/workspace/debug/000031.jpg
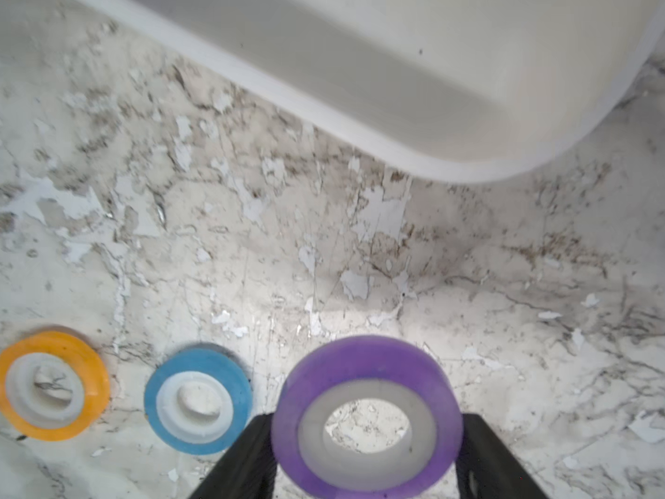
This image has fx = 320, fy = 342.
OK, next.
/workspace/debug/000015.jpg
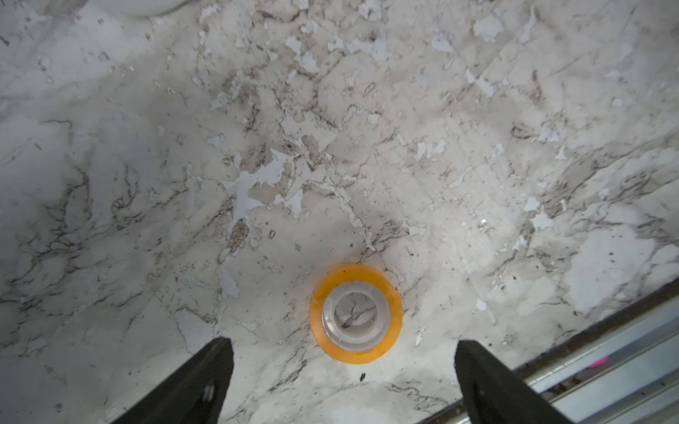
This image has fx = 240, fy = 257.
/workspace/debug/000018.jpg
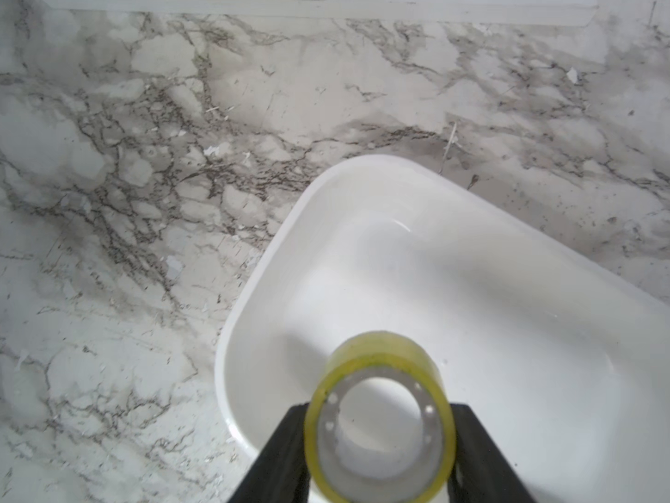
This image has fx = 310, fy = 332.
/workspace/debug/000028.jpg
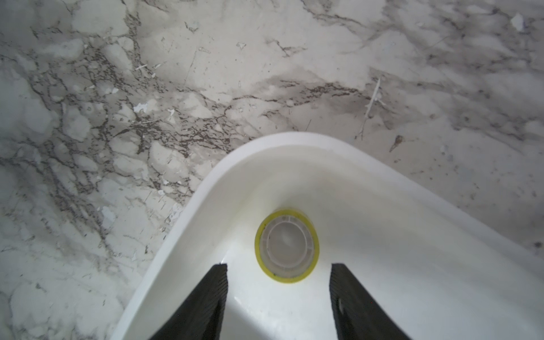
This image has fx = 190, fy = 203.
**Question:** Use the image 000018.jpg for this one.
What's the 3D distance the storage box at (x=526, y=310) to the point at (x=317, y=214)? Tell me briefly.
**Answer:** 154 mm or so.

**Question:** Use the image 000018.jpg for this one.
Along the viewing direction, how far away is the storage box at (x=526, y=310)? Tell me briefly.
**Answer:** Roughly 200 mm from the viewpoint.

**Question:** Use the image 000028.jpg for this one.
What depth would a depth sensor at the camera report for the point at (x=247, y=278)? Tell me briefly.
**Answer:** Its depth is about 138 mm.

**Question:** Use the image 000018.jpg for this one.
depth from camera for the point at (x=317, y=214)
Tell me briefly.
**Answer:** It's about 195 mm away.

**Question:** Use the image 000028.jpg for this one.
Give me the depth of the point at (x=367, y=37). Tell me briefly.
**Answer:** 144 mm from the camera.

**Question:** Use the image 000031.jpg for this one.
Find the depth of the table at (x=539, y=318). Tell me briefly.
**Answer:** Looks like 155 mm.

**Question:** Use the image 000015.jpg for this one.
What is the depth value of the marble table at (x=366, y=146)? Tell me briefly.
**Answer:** It's roughly 136 mm from the lens.

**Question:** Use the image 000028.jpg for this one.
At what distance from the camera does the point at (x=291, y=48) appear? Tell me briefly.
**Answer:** About 150 mm.

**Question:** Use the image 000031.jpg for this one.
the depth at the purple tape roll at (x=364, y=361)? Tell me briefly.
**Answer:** It's roughly 77 mm from the lens.

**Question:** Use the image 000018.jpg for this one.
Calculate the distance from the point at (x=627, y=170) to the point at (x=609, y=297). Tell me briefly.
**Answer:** Around 121 mm.

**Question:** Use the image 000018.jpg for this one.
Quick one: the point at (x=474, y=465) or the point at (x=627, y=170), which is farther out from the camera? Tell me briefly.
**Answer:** The point at (x=627, y=170) is further away.

